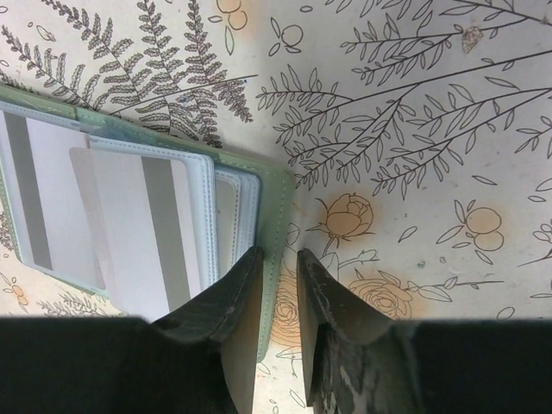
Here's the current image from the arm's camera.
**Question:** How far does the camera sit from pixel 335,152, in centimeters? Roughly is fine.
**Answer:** around 13 centimeters

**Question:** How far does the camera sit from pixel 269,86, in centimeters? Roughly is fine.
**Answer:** around 13 centimeters

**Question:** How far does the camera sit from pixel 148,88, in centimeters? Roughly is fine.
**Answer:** around 15 centimeters

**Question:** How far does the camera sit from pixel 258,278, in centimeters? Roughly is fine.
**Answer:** around 13 centimeters

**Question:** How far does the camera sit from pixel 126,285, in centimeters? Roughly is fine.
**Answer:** around 18 centimeters

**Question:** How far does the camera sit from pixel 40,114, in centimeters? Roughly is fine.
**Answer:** around 16 centimeters

